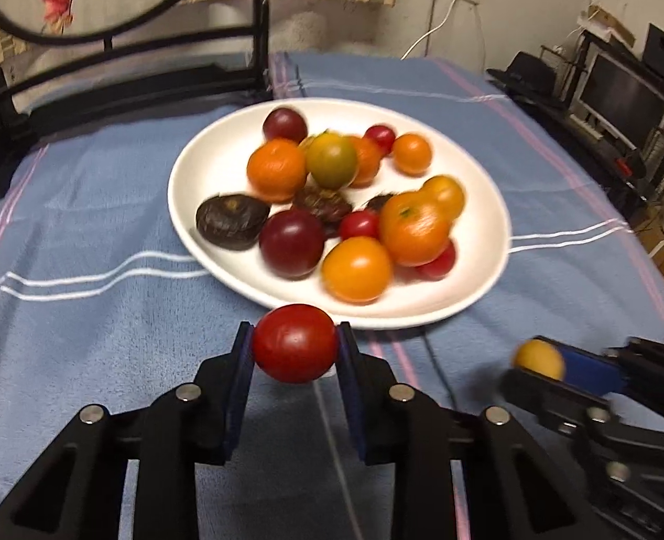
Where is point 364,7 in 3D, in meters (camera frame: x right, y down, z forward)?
(0.137, -0.848, 0.794)

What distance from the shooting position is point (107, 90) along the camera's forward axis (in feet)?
0.833

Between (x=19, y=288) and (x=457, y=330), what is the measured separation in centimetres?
31.2

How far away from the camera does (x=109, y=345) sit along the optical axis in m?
0.149

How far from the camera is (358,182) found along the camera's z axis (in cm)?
24.9

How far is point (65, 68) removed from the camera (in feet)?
0.676

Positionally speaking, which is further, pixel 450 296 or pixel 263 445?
pixel 450 296

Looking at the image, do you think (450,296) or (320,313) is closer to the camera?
(320,313)

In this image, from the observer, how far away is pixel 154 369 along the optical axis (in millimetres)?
151

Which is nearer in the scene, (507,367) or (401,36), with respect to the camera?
(507,367)

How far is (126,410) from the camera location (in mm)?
133

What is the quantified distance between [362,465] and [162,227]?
19.6cm

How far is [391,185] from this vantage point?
0.879 ft

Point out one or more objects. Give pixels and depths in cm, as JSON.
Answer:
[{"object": "blue striped cloth", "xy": [62, 233], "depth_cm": 19.4}, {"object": "red tomato", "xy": [295, 343], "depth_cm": 10.6}, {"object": "white plate", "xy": [204, 169], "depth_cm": 23.0}]

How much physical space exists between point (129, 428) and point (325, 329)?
0.236 ft

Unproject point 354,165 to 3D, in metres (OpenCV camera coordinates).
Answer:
(0.016, -0.071, 0.214)

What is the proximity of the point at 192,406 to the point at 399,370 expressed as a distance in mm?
127

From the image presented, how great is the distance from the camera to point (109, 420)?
61mm
